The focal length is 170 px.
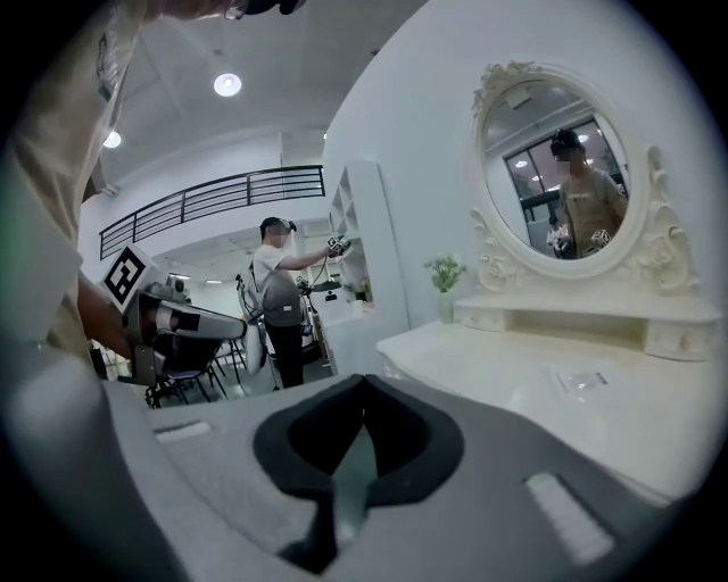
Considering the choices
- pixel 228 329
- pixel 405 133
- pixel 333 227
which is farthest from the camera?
pixel 333 227

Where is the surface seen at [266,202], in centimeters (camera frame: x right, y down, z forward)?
(-210.8, -189.9, 316.9)

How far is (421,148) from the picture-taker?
29.92 inches

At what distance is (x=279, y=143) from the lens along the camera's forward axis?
3.276 meters

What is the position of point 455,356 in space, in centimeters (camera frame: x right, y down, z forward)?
(24.0, 17.3, 41.0)

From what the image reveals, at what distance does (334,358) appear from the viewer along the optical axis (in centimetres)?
112.6

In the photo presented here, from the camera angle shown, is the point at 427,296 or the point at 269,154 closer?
the point at 427,296

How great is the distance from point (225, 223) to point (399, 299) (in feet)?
12.747

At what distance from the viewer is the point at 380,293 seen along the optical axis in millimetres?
1238

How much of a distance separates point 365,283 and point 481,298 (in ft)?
4.356

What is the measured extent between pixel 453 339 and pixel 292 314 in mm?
1149

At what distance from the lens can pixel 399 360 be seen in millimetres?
467

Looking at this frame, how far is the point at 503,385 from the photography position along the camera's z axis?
0.816 feet

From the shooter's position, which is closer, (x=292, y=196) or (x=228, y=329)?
(x=228, y=329)

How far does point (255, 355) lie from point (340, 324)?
734 mm

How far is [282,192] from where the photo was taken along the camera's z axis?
3306 mm

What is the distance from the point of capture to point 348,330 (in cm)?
115.3

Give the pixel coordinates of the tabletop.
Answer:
[536,388]
